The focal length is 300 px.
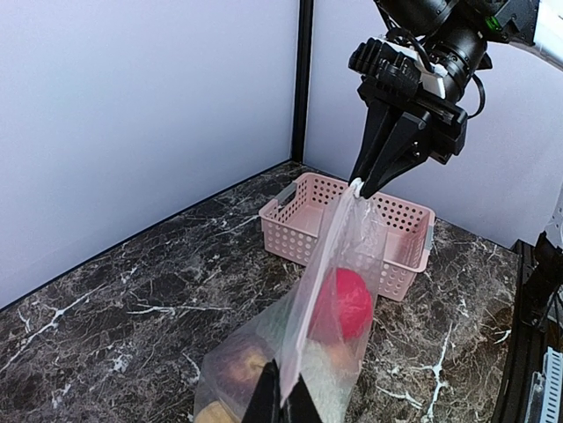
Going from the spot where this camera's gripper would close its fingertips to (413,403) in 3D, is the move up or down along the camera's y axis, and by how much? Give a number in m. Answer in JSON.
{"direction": "down", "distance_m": 0.194}

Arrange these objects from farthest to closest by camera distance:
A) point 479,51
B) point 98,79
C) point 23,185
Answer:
point 98,79 → point 23,185 → point 479,51

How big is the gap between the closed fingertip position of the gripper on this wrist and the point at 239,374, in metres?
0.195

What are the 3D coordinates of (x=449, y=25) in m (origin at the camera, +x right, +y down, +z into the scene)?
(0.164, -0.174, 0.212)

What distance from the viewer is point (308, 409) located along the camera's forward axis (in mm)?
63

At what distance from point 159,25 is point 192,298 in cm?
50.8

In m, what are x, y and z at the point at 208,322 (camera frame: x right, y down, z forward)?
(-0.097, 0.165, 0.426)

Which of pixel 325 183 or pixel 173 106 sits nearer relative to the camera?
pixel 173 106

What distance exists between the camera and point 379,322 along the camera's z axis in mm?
430

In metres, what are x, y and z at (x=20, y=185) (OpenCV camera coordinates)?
(-0.431, -0.046, 0.386)

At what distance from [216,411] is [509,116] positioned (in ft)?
2.586

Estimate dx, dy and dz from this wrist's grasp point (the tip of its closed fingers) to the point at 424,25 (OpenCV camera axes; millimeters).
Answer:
(129, -217, 113)

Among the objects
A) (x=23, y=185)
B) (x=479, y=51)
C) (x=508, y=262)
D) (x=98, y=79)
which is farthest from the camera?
(x=508, y=262)

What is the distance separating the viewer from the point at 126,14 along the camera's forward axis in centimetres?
41.8

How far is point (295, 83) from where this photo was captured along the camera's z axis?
2.801ft

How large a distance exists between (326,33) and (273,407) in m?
0.904

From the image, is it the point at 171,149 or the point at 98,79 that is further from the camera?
the point at 171,149

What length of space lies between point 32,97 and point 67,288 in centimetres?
33.8

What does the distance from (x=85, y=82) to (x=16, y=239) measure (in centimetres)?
30.5

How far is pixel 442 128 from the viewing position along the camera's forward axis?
21.6 cm

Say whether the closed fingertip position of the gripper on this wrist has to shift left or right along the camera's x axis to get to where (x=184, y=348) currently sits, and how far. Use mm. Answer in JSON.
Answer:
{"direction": "left", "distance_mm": 129}

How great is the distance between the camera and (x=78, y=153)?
1.504ft

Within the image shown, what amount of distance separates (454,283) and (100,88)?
2.446ft

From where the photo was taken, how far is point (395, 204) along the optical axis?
1.950 feet

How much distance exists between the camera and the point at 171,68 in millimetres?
540

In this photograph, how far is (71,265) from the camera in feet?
1.676

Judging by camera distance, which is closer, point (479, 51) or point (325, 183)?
point (479, 51)
